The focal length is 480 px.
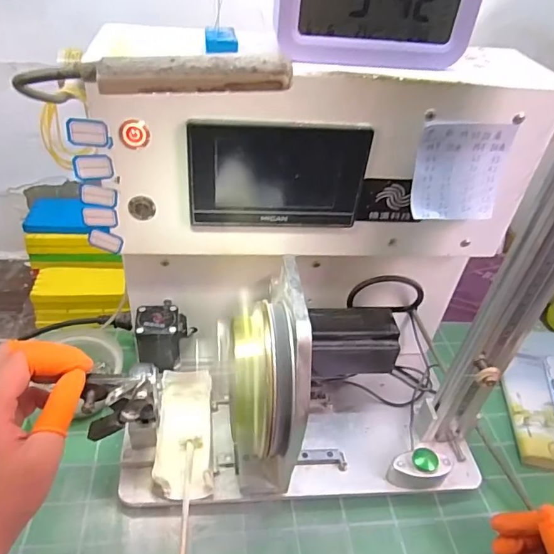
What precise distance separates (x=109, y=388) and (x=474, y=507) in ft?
1.17

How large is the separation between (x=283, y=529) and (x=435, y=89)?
382mm

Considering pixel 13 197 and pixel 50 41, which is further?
pixel 13 197

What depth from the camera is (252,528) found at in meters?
0.41

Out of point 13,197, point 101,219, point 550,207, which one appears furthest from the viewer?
point 13,197

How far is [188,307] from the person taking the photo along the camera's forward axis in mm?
491

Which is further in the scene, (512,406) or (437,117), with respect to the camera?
(512,406)

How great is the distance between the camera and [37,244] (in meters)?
0.60

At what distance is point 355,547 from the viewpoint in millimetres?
412

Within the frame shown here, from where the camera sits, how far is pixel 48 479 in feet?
1.04

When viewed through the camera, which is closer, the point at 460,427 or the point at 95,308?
the point at 460,427

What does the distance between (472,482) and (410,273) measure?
216mm

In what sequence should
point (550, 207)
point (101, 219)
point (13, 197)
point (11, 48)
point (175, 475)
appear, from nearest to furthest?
point (550, 207), point (101, 219), point (175, 475), point (11, 48), point (13, 197)

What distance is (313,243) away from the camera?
1.406 ft

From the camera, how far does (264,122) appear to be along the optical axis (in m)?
0.35

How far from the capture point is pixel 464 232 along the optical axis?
1.429 feet

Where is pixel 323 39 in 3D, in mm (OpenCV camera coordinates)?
(32, -164, 346)

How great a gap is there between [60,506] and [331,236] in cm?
34.4

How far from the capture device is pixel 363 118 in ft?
1.18

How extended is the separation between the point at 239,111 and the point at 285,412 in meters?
0.21

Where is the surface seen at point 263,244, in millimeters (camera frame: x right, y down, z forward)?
(-12, -27, 421)

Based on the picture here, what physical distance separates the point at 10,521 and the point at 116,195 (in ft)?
0.80

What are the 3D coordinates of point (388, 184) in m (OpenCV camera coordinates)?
(0.090, -0.073, 0.393)
